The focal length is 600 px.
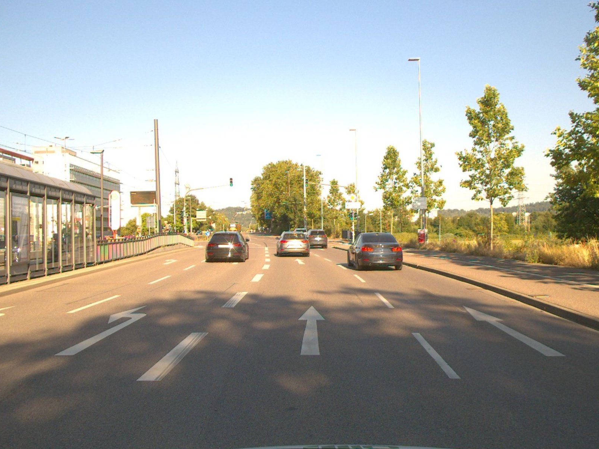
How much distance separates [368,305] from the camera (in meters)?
12.3

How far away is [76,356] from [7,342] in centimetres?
165

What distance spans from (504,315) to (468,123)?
838 inches

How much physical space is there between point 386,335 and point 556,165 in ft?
44.4

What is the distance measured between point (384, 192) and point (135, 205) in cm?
2472

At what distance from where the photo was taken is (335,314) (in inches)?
435

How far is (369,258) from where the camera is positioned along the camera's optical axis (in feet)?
73.2

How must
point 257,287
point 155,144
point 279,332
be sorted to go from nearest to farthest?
1. point 279,332
2. point 257,287
3. point 155,144

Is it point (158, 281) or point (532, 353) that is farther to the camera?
point (158, 281)

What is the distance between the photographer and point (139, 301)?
43.6 ft

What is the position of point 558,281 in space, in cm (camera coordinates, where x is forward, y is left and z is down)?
(1510, -657, 138)

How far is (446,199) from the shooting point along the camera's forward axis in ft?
147

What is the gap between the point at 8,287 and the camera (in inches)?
601

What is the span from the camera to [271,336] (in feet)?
29.3

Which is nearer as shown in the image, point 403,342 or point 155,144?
point 403,342

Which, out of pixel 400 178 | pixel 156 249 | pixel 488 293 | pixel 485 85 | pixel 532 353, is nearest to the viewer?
pixel 532 353

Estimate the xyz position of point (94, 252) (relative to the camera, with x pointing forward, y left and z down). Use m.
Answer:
(24.38, 8.18, 1.08)

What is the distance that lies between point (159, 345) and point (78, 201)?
15468 millimetres

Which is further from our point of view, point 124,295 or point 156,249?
point 156,249

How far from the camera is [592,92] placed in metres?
17.8

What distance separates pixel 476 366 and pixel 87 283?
45.6 feet

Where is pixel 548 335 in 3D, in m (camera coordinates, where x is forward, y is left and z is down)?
(8.86, -3.69, 1.57)

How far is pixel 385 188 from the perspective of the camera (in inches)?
2214
